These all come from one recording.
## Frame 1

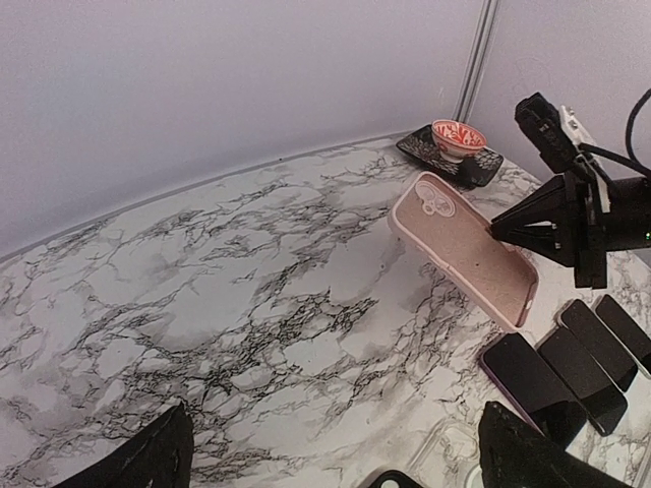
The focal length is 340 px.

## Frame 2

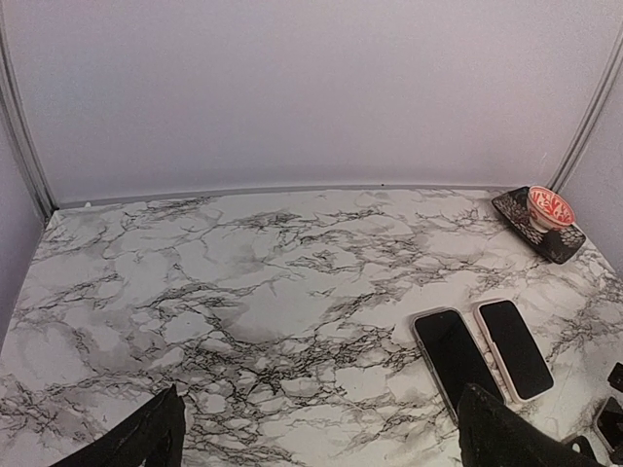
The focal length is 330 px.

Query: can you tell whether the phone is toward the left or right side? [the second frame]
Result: right
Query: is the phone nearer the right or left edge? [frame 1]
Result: right
